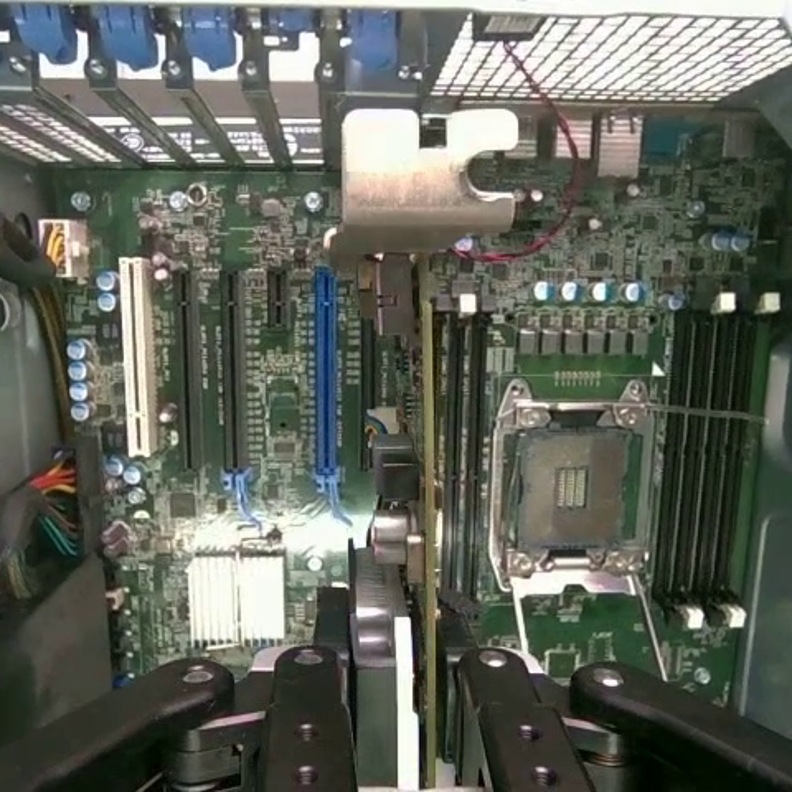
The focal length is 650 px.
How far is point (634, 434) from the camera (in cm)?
30.4
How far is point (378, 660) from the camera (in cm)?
11.5
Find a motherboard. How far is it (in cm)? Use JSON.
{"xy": [245, 363], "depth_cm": 29.1}
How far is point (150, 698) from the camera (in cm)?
9.2
